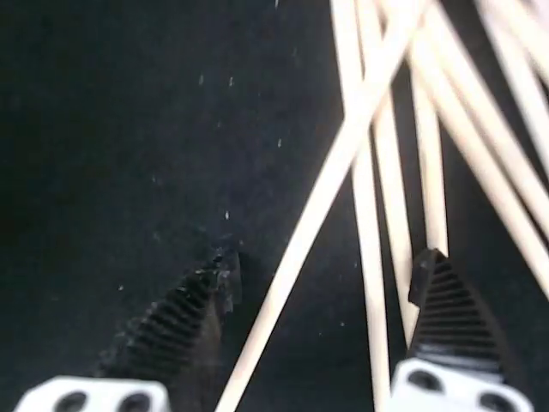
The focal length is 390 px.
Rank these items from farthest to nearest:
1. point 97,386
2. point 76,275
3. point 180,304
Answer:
point 76,275, point 180,304, point 97,386

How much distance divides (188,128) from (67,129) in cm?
3.2

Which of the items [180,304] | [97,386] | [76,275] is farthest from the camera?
[76,275]

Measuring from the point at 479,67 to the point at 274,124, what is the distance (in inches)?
2.23

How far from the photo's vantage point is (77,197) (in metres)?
0.111

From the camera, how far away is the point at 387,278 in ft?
0.405

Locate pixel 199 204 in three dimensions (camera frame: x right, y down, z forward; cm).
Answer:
(-2.0, 0.1, 11.3)

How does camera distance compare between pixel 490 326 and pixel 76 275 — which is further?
pixel 76 275

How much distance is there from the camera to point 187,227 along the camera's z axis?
0.379 ft

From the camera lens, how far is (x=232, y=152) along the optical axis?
0.356ft

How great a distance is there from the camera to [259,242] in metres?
0.118

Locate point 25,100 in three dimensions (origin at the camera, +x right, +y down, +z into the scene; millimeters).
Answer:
(-64, -26, 102)

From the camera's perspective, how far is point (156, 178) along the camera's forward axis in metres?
0.110

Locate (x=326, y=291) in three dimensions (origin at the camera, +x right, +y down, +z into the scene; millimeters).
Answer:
(18, 29, 124)

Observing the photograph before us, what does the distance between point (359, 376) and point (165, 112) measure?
0.108 meters

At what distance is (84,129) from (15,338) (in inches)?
2.92

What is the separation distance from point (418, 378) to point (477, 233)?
0.063 m

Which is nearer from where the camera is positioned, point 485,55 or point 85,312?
point 485,55

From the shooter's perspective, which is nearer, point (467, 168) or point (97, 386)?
point (97, 386)

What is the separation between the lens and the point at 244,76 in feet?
0.335

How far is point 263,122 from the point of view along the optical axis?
0.348ft

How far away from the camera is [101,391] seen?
71 mm

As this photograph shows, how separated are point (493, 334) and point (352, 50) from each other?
0.074 meters
